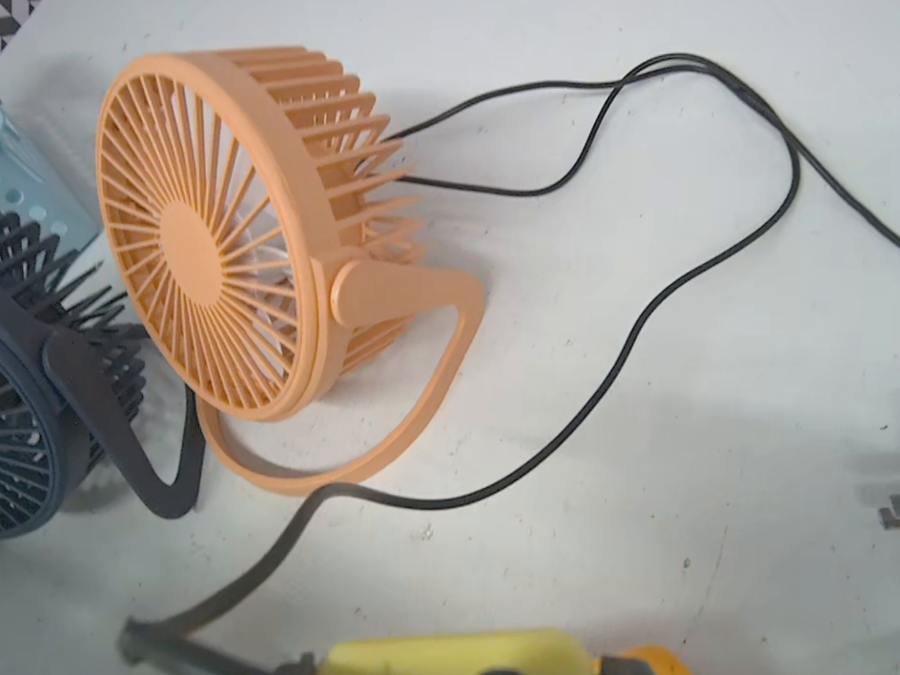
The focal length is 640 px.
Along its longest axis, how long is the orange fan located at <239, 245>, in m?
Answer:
Roughly 0.160 metres.
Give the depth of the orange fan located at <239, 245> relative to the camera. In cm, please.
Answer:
Roughly 20.9 centimetres from the viewpoint.
